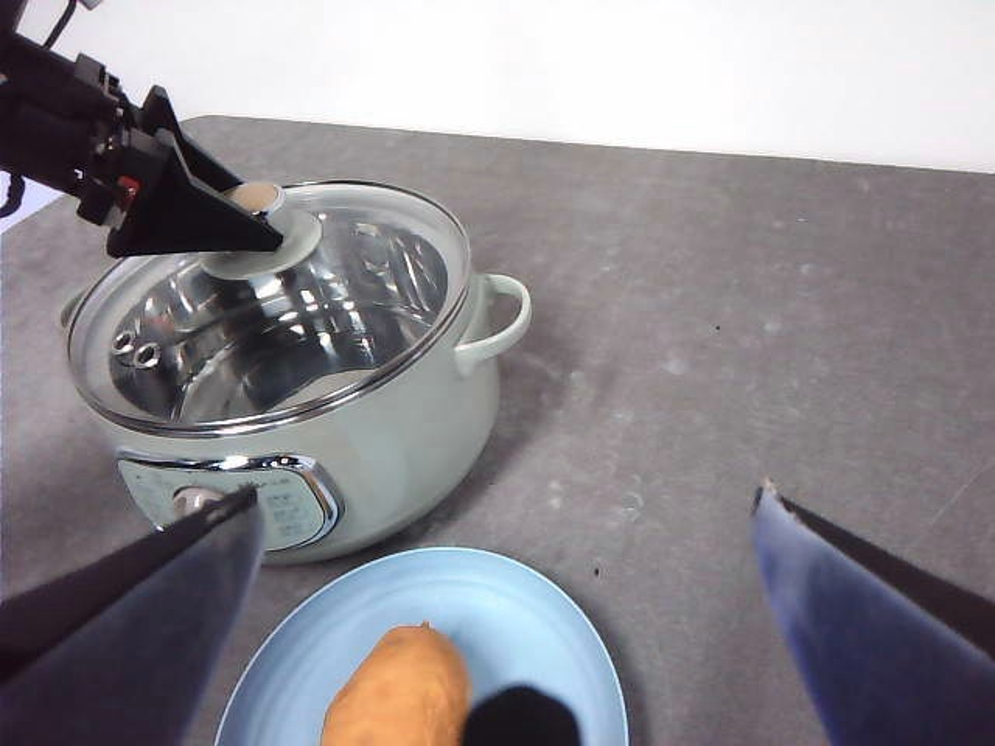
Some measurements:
The horizontal offset in the image from the tool tip to the light-blue plate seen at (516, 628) is 0.4cm right.
In tool coordinates, the vertical delta from the gripper's pointing axis to the light-blue plate is 20.2cm down.
Looking through the camera, the light-blue plate is about 39.0cm away.
